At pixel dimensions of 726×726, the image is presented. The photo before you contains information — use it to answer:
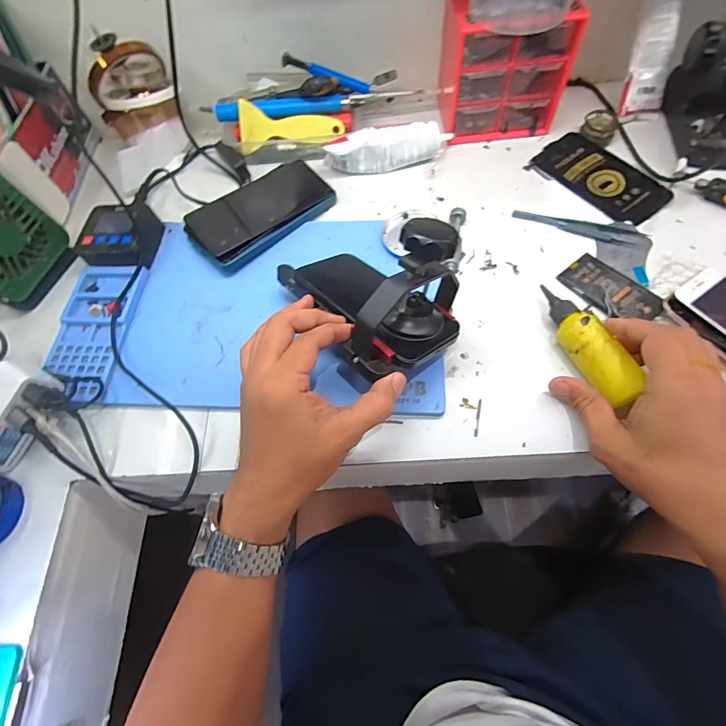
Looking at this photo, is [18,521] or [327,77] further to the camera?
[327,77]

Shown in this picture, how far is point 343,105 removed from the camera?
465mm

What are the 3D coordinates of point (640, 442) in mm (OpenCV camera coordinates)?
(186, 53, 257)

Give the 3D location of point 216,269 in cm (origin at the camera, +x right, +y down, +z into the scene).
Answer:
(-15.6, -9.9, 40.9)

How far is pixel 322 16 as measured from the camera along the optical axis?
43.3 centimetres

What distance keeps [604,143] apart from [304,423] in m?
0.474

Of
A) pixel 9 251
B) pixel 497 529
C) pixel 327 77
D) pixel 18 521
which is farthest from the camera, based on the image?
pixel 497 529

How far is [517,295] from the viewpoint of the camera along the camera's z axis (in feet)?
1.230

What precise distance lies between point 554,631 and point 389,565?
0.195m

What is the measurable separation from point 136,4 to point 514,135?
0.454m

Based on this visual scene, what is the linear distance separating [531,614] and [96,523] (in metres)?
0.480

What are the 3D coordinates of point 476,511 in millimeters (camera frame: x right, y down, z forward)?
(293, 384, 994)

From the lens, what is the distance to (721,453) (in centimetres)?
23.3

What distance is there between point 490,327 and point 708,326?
172 millimetres

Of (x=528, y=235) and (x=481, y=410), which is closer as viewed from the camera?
(x=481, y=410)

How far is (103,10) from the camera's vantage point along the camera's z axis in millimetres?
413

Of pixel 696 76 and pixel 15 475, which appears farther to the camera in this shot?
pixel 696 76

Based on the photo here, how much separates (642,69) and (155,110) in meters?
0.566

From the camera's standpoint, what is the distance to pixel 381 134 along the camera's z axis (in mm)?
439

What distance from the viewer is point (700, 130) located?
435 millimetres

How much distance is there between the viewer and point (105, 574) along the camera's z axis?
0.360 metres

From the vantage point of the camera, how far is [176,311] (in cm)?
39.0

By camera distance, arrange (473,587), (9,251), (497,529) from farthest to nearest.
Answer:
(497,529), (473,587), (9,251)
